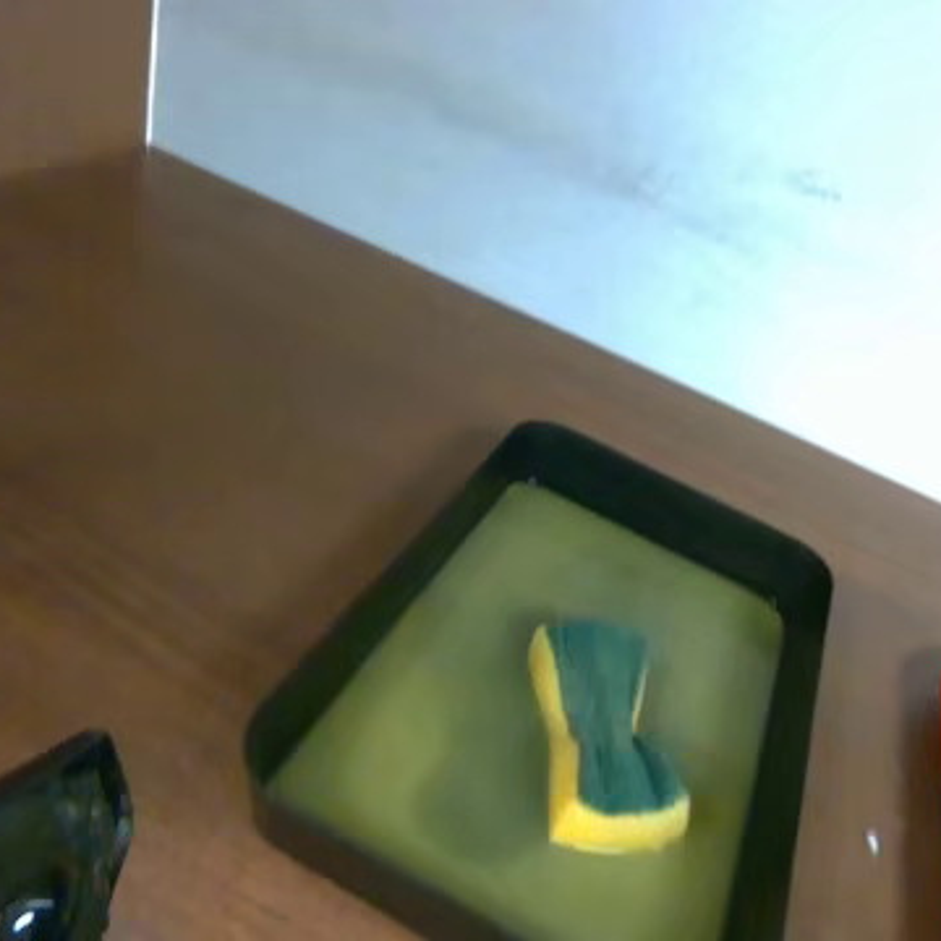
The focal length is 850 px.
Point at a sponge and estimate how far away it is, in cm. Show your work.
Pixel: (615, 785)
Edge pixels: (595, 623), (624, 851)
Span in pixels = sqrt((624 - 595)**2 + (851 - 623)**2) = 230 px
Real span ~ 9.2 cm
Depth = focal length * real span / span in pixels = 850 * 9.2 / 230 = 34.0 cm
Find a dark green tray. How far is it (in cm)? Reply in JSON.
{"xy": [396, 735], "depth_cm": 33.3}
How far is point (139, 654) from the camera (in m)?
0.329
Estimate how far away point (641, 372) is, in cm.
65.0
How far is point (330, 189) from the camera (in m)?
0.674
